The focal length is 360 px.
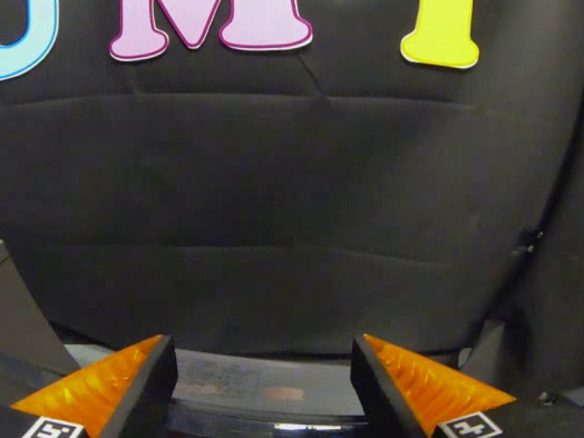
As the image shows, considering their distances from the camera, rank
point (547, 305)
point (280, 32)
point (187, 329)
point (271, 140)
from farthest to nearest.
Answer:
point (187, 329), point (547, 305), point (271, 140), point (280, 32)

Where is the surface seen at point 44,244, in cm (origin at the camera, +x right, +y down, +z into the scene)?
(-61.0, 8.3, 75.4)

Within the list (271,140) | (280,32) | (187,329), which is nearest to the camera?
(280,32)

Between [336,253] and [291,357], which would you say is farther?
[291,357]

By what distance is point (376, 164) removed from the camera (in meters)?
0.678

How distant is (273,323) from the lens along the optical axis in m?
0.901

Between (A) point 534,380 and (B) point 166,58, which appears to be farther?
(A) point 534,380

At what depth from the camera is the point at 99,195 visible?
27.25 inches

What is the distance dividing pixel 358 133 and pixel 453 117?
0.638 feet

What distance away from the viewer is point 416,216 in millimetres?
743

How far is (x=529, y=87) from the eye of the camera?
0.590 metres

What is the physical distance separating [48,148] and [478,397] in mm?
810

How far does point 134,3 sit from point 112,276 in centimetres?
69.6

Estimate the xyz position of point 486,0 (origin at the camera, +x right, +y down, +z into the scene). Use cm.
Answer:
(37.8, -45.6, 49.0)

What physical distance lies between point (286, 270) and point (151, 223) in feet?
1.043

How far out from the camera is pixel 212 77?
575 millimetres

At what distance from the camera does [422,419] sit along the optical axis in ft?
0.289

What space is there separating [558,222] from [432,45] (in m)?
0.558

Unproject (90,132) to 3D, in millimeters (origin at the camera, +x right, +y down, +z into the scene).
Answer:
(-391, -191, 617)

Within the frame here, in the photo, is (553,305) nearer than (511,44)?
No

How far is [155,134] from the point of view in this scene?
24.76 inches

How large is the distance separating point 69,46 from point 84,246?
0.513 m

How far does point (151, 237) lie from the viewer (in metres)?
0.755
